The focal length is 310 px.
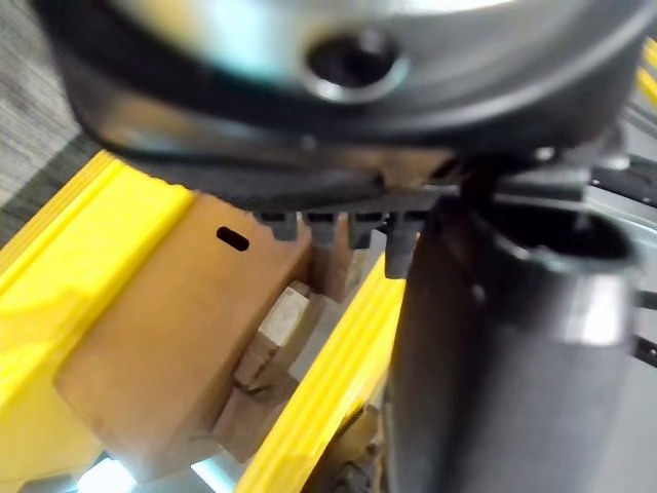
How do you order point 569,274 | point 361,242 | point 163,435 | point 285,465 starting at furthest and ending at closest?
point 163,435 → point 285,465 → point 361,242 → point 569,274

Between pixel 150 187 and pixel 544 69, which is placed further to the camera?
pixel 150 187

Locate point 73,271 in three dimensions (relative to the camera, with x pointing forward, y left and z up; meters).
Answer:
(0.538, 0.470, -0.015)

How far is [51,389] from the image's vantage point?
606 mm

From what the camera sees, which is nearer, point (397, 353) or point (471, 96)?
point (471, 96)

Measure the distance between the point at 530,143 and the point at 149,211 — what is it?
0.669m

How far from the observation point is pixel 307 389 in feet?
1.014

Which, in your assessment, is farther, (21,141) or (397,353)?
(21,141)

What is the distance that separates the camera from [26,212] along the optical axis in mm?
571

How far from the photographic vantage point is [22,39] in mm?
495

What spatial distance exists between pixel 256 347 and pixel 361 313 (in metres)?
0.303

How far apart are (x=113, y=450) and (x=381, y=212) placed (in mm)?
638

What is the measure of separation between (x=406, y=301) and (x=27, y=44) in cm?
79.7

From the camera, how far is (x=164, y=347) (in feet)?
1.797

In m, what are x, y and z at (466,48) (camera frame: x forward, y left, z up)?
(0.042, -0.017, 0.029)

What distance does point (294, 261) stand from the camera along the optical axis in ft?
1.855

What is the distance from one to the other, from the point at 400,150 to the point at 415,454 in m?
0.059

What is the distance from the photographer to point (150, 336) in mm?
561

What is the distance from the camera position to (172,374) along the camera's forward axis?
1.732 ft

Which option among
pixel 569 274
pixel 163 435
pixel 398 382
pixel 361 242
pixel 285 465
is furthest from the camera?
pixel 163 435

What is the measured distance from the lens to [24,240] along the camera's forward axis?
0.467 m

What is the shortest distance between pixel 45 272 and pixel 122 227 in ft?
0.435

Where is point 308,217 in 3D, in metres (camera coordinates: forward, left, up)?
(0.131, 0.015, 0.019)
